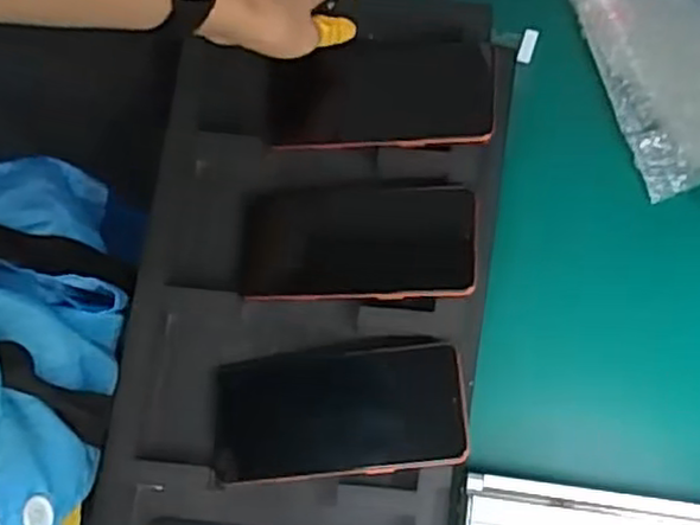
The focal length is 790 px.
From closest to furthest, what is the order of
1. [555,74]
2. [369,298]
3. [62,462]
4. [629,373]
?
1. [62,462]
2. [369,298]
3. [629,373]
4. [555,74]

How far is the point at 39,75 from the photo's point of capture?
2.131 ft

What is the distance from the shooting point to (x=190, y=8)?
0.47m

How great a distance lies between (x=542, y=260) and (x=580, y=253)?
0.03 meters

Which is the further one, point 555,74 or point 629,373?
point 555,74

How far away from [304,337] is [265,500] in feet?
0.36

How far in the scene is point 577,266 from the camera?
59.6 cm

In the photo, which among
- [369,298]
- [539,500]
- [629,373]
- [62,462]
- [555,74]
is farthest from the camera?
[555,74]

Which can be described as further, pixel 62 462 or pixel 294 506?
pixel 294 506

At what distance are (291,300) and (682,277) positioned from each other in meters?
0.28

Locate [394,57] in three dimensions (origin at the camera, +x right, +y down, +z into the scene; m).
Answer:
(0.032, -0.148, 0.588)

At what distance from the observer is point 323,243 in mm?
534

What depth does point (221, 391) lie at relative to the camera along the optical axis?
2.046 ft

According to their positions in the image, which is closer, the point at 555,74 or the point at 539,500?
the point at 539,500

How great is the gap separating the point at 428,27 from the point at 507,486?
1.070ft

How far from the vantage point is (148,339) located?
1.725 ft

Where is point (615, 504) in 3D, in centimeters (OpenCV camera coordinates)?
(15.9, 14.5, 45.9)

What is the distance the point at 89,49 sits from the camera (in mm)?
641

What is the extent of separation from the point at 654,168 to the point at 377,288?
0.23m

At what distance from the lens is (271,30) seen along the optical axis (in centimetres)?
51.4

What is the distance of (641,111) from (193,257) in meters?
0.33

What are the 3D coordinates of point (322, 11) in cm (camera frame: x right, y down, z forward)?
(-1.9, -17.5, 57.1)

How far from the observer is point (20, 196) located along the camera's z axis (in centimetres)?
49.0
